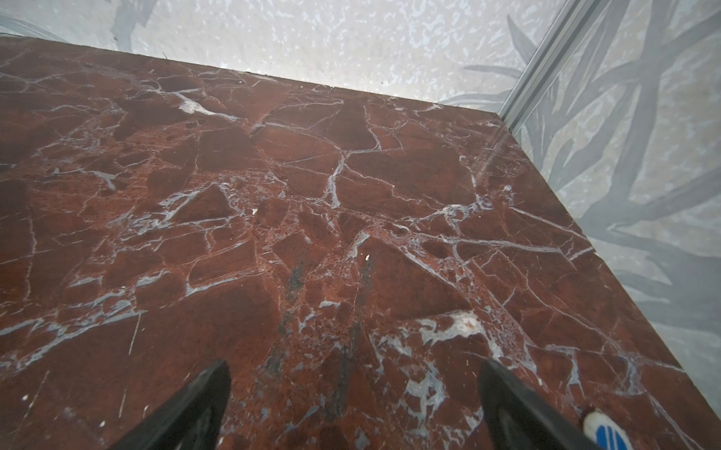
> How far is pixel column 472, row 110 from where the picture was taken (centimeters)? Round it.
Roughly 41 cm.
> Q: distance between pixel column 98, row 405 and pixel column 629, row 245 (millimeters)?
Roughly 474 mm.
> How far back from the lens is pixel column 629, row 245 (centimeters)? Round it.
Roughly 29 cm.
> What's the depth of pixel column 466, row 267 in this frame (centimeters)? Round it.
Roughly 22 cm.
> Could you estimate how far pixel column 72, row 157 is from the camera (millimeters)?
Roughly 218 mm.
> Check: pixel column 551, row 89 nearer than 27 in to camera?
Yes.
